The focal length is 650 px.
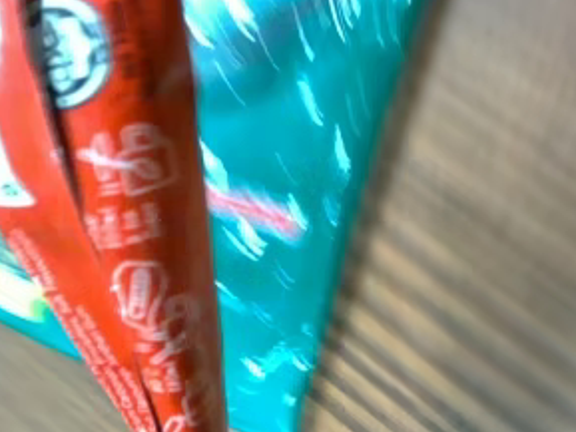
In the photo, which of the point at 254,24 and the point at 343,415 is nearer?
the point at 254,24

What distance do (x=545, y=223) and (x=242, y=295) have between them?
7.1 centimetres

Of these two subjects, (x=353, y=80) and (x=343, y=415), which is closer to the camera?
(x=353, y=80)

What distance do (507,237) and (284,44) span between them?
2.57 inches

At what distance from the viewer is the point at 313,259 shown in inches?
6.19

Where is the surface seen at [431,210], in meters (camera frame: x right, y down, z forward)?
(0.032, -0.001, 0.153)

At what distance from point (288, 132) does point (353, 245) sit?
0.104ft

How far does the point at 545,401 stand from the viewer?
0.152m

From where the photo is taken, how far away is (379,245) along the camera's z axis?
0.518 ft

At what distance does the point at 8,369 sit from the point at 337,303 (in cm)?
11.4

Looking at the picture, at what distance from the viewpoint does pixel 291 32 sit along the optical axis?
146 millimetres

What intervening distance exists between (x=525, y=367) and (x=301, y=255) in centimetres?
5.7

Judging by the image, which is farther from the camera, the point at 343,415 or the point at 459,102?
the point at 343,415

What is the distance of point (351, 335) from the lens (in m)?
0.164

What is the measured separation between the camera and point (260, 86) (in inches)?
5.93

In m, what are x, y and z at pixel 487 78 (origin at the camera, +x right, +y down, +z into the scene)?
(0.042, -0.029, 0.145)

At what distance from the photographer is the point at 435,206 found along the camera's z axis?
0.152 metres

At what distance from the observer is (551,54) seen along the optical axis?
141 mm

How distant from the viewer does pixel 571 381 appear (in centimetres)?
15.0

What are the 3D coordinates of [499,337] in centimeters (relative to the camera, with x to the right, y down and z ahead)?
(4.8, 2.8, 15.3)
